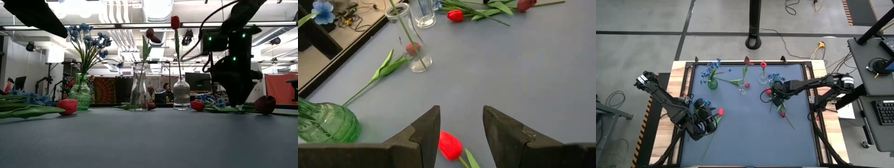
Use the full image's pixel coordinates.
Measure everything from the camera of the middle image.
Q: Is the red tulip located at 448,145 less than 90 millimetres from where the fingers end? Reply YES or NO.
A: NO
